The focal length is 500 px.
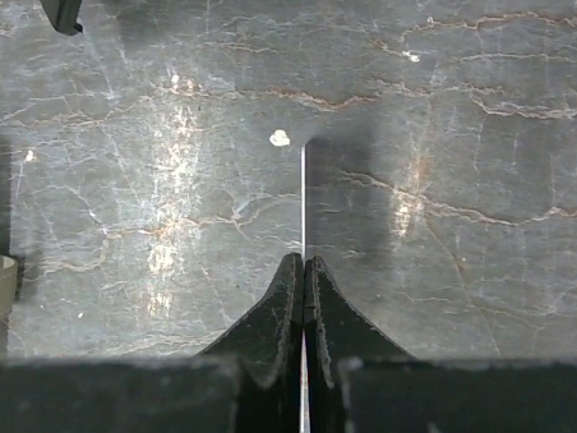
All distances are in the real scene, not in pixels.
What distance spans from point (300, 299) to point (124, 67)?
0.12m

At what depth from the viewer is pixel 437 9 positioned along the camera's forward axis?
171 mm

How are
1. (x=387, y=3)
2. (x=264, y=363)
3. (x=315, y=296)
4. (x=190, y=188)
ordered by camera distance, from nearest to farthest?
(x=264, y=363), (x=315, y=296), (x=387, y=3), (x=190, y=188)

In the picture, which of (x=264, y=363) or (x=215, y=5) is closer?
(x=264, y=363)

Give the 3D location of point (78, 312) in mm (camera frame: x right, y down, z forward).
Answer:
(-86, 39, 210)

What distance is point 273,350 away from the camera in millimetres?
83

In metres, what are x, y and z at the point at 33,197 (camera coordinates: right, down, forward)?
(-0.101, -0.008, 0.202)

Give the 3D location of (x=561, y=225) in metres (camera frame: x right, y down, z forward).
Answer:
(0.101, 0.003, 0.181)

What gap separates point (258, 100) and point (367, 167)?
0.05m

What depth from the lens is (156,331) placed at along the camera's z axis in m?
0.21

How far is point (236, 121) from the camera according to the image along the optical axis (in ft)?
0.61

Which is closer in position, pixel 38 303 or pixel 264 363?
pixel 264 363

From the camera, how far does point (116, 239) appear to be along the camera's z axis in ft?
0.66

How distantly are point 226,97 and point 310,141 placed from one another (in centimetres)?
3.5

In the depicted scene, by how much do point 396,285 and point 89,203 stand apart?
0.12m

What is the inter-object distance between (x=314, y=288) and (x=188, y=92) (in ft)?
0.34

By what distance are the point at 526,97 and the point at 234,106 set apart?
0.11 meters

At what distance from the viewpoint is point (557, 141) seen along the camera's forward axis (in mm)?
175

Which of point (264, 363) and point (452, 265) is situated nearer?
point (264, 363)

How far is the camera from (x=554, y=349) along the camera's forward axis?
7.47 inches

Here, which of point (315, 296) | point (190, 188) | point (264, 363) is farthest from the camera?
point (190, 188)

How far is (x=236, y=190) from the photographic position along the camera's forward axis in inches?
7.57

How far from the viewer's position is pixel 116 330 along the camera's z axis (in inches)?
8.24
